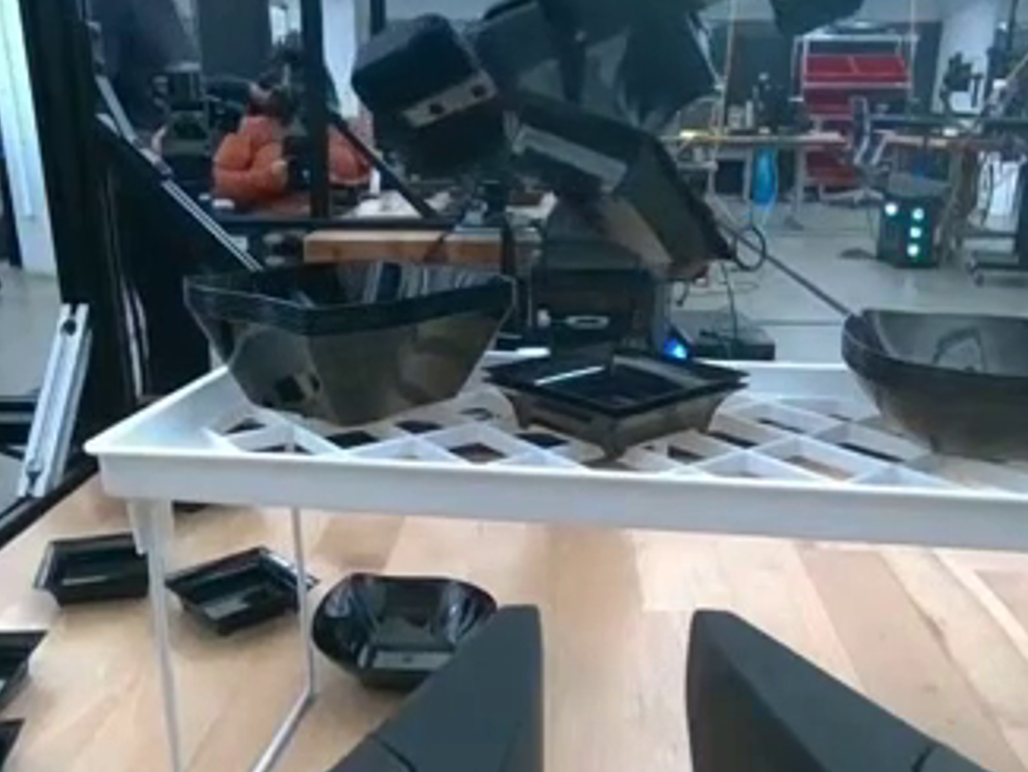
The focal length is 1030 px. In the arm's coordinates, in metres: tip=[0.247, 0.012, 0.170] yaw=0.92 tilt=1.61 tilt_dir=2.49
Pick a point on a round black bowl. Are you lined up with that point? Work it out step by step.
Round black bowl: at (403, 628)
Where the gripper would land, going straight down: below the image
Gap right in the image ≈ -0.065 m
Gap up in the image ≈ 0.319 m
Image right, in the arm's axes = (cos(yaw), sin(yaw)) = (cos(0.92), sin(0.92)) = (0.606, 0.796)
Image up, in the arm's axes = (-sin(yaw), cos(yaw)) = (-0.796, 0.606)
Move = gap right · image right + gap up · image up = -0.065 · (0.606, 0.796) + 0.319 · (-0.796, 0.606) = (-0.293, 0.142) m
Target = tip + move = (0.247, 0.012) + (-0.293, 0.142) = (-0.046, 0.154) m
Distance to move = √((-0.293)² + 0.142²) = 0.326 m
Lined up (within 0.02 m)? 0.326 ≥ 0.02, so no
